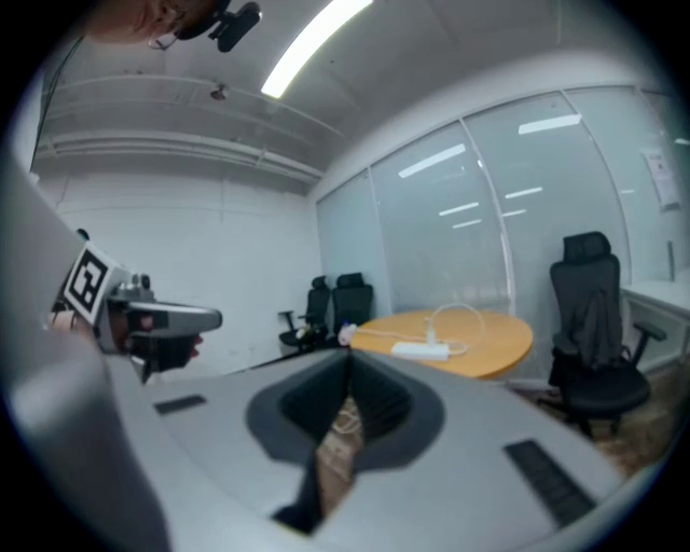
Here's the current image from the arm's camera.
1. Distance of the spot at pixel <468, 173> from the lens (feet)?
around 3.4 feet
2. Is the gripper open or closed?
Partly open, with the fingers meeting at the far end
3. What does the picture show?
A fisheye view of an office room with a gripper in the foreground, a round wooden table, black office chairs, frosted glass panels and another hand-held device with a black-and-white marker on the left.
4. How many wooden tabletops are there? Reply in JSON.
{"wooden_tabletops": 1}
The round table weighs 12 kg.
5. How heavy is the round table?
12 kg
